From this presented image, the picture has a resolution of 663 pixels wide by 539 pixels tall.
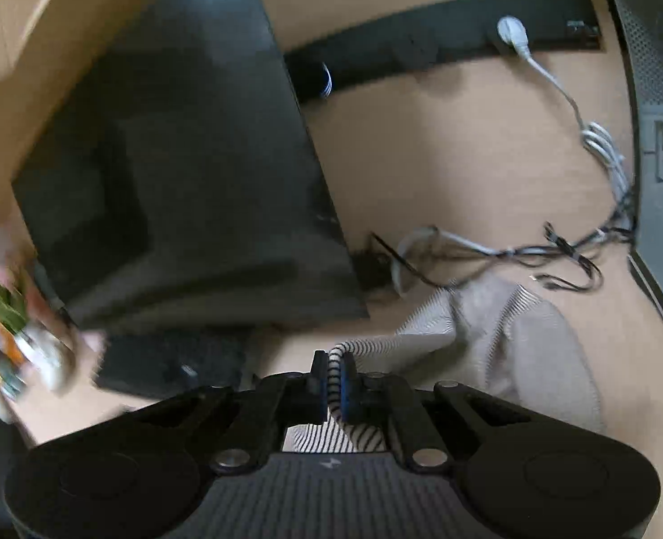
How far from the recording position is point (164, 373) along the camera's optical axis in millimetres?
466

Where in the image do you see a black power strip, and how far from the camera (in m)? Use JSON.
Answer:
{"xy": [440, 34], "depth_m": 0.318}

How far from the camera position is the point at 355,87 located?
405mm

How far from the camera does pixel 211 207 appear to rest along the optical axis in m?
0.33

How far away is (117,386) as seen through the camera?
0.50 metres

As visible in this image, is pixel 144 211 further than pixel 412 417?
Yes

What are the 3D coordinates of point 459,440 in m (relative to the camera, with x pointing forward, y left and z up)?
(0.066, -0.029, -0.039)

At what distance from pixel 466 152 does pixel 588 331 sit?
274 mm

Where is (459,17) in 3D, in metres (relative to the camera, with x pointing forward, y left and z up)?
(0.295, -0.150, 0.301)

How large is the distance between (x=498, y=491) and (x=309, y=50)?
1.567ft

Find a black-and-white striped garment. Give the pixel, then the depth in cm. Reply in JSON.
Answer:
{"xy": [507, 331], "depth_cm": 29.8}

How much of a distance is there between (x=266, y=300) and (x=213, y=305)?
0.285ft

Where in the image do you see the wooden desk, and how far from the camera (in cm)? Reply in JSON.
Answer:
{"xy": [440, 165], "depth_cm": 43.1}

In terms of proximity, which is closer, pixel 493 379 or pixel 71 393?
pixel 493 379

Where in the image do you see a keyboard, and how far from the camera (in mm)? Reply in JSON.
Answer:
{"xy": [170, 362], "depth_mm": 474}

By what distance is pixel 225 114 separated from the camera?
0.28m

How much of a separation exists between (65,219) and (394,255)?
1.769 feet

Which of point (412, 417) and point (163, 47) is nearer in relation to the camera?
point (412, 417)

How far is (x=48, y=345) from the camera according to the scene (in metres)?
0.68

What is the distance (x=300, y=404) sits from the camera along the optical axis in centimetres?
8.8

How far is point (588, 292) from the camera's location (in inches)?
13.22

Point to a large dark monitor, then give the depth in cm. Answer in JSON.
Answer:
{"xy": [184, 192], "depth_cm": 33.3}
